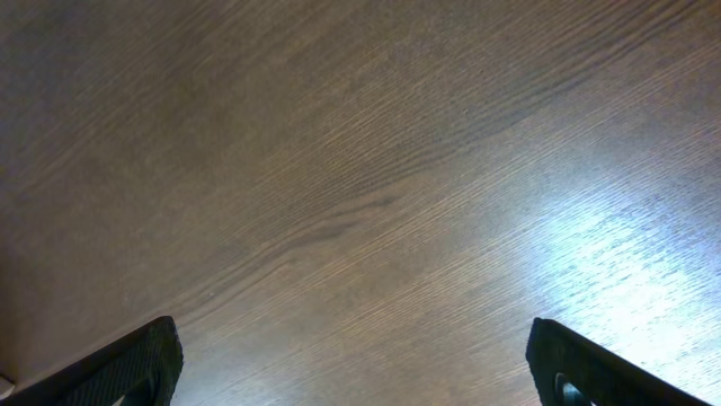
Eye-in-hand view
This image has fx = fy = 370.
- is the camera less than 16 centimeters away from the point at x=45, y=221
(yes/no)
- no
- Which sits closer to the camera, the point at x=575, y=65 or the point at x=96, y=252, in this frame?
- the point at x=575, y=65
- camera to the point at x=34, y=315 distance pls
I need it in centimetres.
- 34.4 centimeters
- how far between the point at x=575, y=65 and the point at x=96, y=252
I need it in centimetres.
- 41.9 centimeters
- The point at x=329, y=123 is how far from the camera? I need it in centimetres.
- 28.3 centimeters
